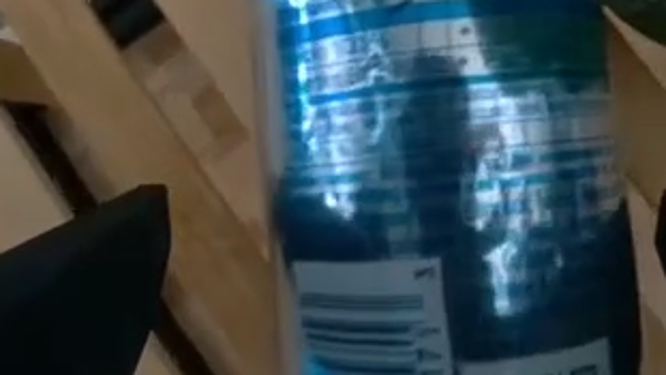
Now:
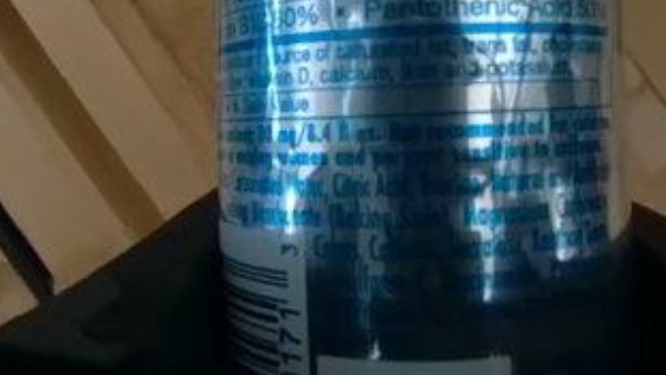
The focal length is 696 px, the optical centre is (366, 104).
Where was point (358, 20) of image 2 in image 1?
moved
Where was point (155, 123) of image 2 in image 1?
hidden
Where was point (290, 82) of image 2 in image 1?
moved
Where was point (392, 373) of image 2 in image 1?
moved
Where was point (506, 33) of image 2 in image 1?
moved
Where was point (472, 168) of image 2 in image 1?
moved
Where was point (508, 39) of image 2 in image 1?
moved
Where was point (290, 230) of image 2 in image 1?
moved
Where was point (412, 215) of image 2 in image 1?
moved
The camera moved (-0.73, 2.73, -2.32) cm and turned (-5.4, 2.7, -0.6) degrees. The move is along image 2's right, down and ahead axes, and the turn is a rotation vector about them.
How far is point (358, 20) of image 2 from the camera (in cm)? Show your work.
Same point in image 1: it moved, so can't triangulate
Estimated depth ≈ 6.9 cm
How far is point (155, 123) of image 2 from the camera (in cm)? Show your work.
Same point in image 1: hidden, so can't triangulate
Estimated depth ≈ 16.0 cm
